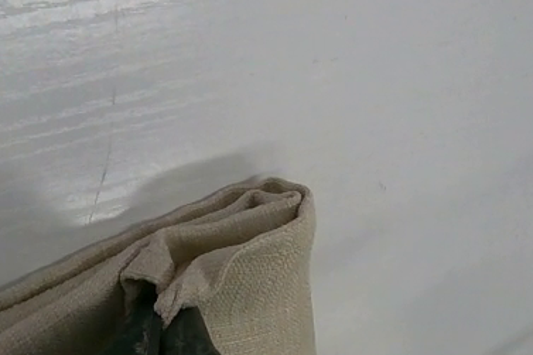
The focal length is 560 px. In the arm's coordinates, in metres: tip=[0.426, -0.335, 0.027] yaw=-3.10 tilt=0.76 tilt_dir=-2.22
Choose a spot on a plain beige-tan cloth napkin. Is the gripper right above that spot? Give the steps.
Plain beige-tan cloth napkin: pixel (229, 255)
Where the gripper would land: (150, 295)
Gap right in the image ≈ 0.014 m
Gap up in the image ≈ 0.015 m
Image right, in the arm's axes = (cos(yaw), sin(yaw)) = (cos(-3.10), sin(-3.10)) = (-0.999, -0.042)
Image up, in the arm's axes = (-sin(yaw), cos(yaw)) = (0.042, -0.999)
Move = gap right × image right + gap up × image up = 0.014 × (-0.999, -0.042) + 0.015 × (0.042, -0.999) = (-0.013, -0.016) m
Goal = tip + move = (0.426, -0.335) + (-0.013, -0.016) = (0.413, -0.351) m
Distance to move = √((-0.013)² + (-0.016)²) = 0.021 m
Lined up (within 0.02 m)? 0.021 ≥ 0.02, so no
